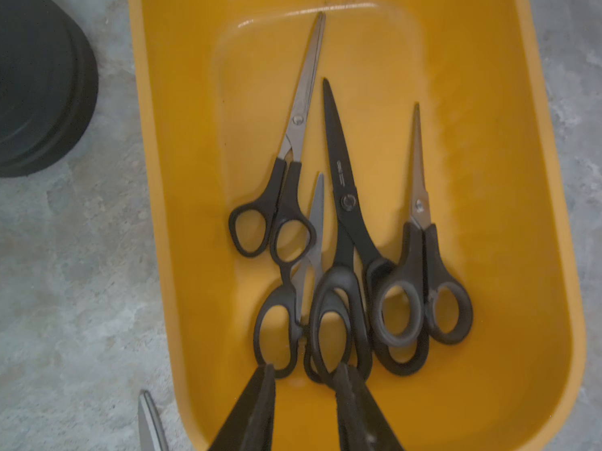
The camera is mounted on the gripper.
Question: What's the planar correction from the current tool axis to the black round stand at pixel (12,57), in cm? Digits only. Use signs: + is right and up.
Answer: (-16.4, 9.4)

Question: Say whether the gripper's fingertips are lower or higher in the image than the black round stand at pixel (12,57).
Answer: lower

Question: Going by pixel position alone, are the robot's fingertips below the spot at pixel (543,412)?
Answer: no

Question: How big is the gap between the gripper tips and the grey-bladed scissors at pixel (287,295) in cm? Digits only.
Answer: 6.6

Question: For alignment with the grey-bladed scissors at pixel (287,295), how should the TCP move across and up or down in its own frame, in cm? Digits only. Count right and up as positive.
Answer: (-1.4, -2.4)

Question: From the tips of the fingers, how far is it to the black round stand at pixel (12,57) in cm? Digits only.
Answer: 21.8

